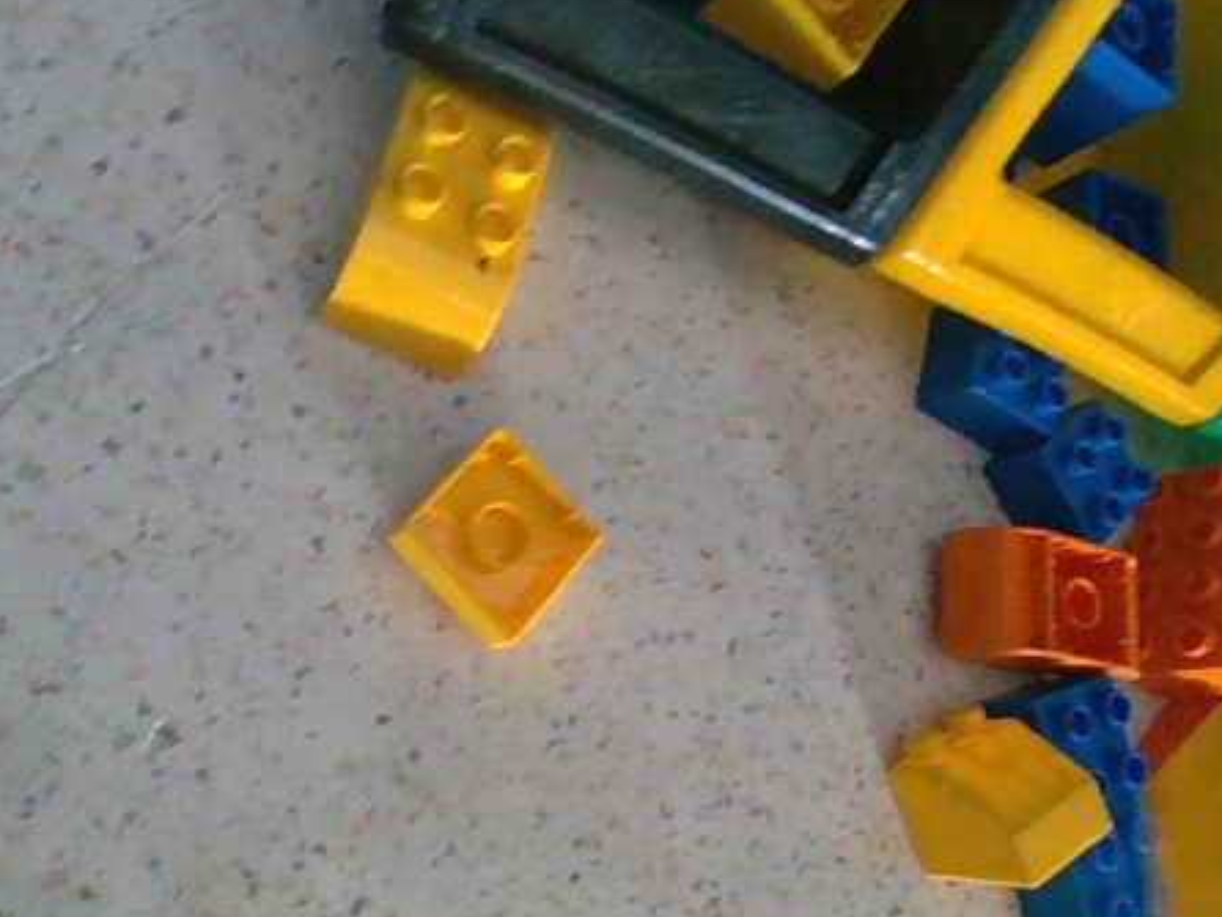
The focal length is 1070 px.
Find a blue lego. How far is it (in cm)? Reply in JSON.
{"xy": [987, 385], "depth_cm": 27.0}
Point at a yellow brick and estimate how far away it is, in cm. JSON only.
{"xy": [1000, 811], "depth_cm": 23.9}
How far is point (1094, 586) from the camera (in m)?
0.28
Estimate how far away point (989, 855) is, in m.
0.24
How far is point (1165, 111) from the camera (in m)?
0.31
